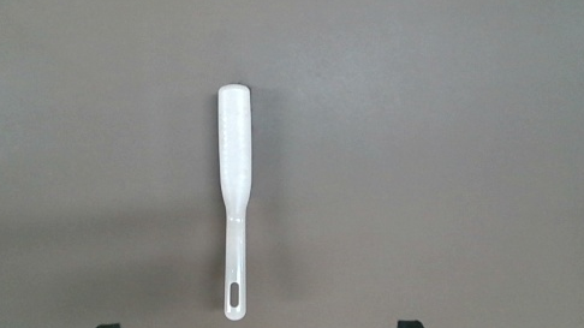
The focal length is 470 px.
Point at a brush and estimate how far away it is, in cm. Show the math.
Position in the image: (234, 172)
Endpoints: (234, 84), (234, 320)
Size in the image = 320 − 84 = 236 px
Physical size ≈ 27.6 cm
Distance = focal length × physical size / size in the image = 470 × 27.6 / 236 = 55.0 cm
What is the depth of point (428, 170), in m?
0.621
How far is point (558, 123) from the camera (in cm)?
62.7
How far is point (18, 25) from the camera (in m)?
0.583
